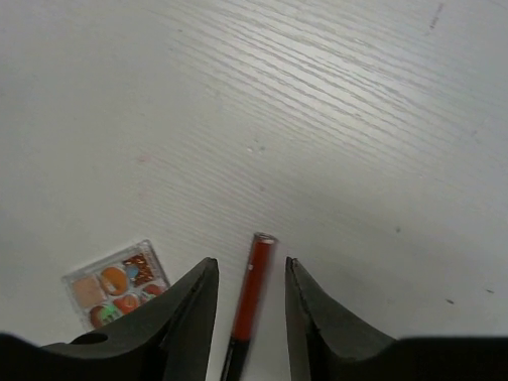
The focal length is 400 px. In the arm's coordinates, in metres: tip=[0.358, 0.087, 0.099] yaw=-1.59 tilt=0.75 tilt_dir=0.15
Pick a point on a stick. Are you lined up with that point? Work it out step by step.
Stick: at (247, 311)
Where the gripper would land if lowered straight down: (279, 230)
Gap right in the picture: about -0.018 m
Gap up in the picture: about -0.050 m
Picture right, in the arm's axes = (cos(yaw), sin(yaw)) = (cos(-1.59), sin(-1.59)) = (-0.019, -1.000)
Picture up, in the arm's axes = (-sin(yaw), cos(yaw)) = (1.000, -0.019)
Move = gap right * picture right + gap up * picture up = -0.018 * (-0.019, -1.000) + (-0.050) * (1.000, -0.019) = (-0.050, 0.019) m
Target = tip + move = (0.358, 0.087) + (-0.050, 0.019) = (0.308, 0.106) m
Length of the move = sqrt((-0.050)^2 + 0.019^2) = 0.053 m
Lined up (within 0.02 m)? 0.053 >= 0.02, so no
